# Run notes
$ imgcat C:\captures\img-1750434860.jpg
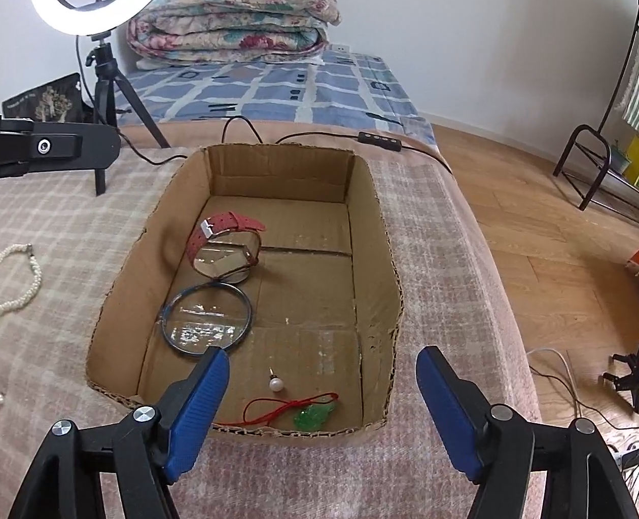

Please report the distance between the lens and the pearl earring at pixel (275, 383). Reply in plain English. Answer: The distance between the lens and the pearl earring at pixel (275, 383) is 0.184 m.
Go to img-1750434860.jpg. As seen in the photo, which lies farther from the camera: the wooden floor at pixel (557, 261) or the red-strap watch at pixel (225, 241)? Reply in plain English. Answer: Out of the wooden floor at pixel (557, 261) and the red-strap watch at pixel (225, 241), the one further from the camera is the wooden floor.
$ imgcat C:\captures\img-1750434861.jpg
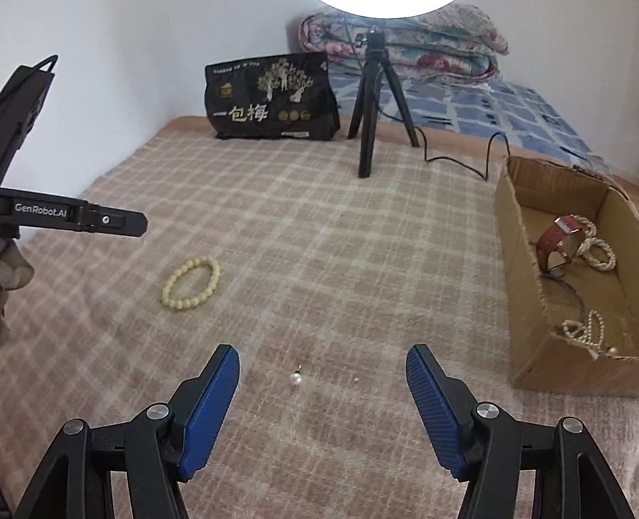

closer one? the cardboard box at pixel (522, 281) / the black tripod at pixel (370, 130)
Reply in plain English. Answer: Between the black tripod at pixel (370, 130) and the cardboard box at pixel (522, 281), the nearer to the camera turns out to be the cardboard box.
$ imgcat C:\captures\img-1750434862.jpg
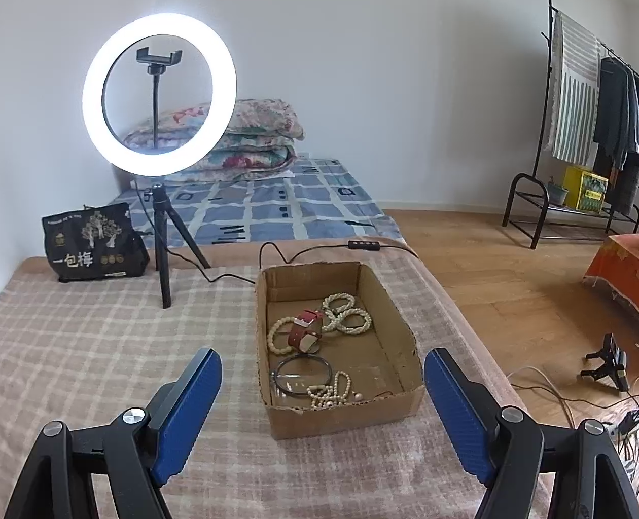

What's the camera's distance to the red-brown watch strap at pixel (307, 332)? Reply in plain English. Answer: Along the camera's viewing axis, the red-brown watch strap at pixel (307, 332) is 0.378 m out.
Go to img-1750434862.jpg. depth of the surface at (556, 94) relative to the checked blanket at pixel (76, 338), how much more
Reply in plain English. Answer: The difference in camera distance, the surface at (556, 94) minus the checked blanket at pixel (76, 338), is 0.806 m.
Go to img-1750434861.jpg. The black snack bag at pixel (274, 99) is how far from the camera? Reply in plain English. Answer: From the lens, the black snack bag at pixel (274, 99) is about 0.465 m away.
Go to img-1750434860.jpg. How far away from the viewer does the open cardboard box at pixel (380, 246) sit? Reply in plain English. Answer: Looking through the camera, the open cardboard box at pixel (380, 246) is about 0.219 m away.
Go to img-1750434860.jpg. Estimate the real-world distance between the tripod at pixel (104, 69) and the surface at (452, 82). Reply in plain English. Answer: The surface at (452, 82) lies at a distance from the tripod at pixel (104, 69) of about 1.547 m.
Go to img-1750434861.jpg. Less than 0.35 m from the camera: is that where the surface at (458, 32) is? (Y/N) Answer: N
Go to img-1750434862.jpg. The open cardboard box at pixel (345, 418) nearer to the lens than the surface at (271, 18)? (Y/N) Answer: Y
